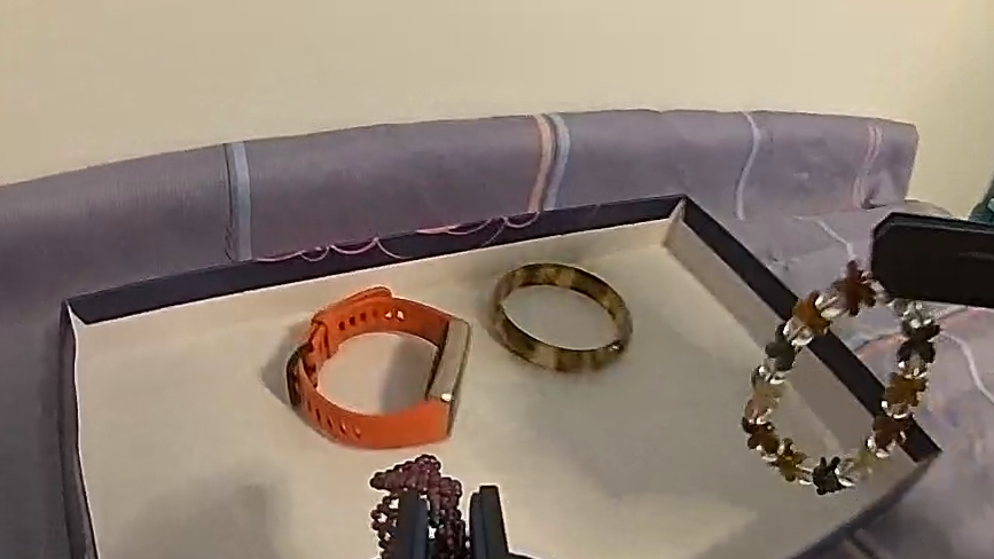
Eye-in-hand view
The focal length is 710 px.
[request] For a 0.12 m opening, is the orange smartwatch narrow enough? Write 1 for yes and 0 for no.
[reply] 1
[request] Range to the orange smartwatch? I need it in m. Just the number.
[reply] 0.273
